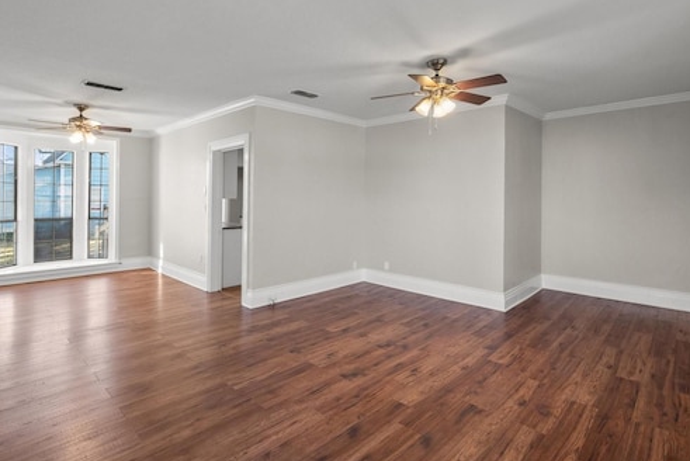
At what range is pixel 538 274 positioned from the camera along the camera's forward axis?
19.5 feet

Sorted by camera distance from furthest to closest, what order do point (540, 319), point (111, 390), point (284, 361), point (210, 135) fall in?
point (210, 135) → point (540, 319) → point (284, 361) → point (111, 390)

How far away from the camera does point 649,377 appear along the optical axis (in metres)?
3.25

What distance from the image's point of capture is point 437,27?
2.76 metres

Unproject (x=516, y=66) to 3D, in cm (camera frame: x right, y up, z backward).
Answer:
(162, 157, -364)

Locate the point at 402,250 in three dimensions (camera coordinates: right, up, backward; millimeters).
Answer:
(854, -288, -5884)

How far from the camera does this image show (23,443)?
218 centimetres

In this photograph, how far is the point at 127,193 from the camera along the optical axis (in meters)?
7.11

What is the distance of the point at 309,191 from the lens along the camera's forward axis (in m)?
5.44

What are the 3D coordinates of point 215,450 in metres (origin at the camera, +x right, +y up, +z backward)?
(-0.73, -1.21, -2.19)

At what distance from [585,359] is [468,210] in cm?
216

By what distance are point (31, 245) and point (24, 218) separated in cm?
48

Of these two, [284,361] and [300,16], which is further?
[284,361]

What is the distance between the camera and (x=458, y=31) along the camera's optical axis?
2.84 m

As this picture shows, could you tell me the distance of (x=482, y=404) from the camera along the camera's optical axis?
2.77 metres

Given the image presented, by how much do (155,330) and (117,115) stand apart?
364 centimetres

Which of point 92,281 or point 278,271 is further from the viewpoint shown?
point 92,281

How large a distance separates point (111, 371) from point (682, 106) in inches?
267

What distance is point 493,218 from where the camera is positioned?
4911mm

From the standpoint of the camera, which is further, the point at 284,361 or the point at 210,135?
the point at 210,135

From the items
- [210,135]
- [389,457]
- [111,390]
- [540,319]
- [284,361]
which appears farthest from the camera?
[210,135]

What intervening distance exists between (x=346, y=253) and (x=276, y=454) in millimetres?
4021

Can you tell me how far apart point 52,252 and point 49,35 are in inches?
206
